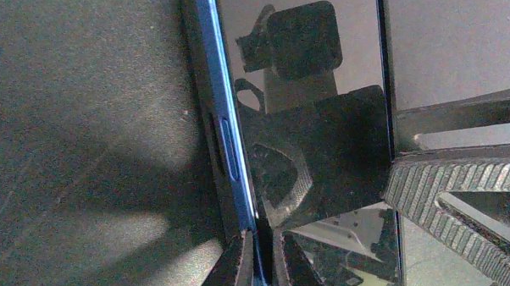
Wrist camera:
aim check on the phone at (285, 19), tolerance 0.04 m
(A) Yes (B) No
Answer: B
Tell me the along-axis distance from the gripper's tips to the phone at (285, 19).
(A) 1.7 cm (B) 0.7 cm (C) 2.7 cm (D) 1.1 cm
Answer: C
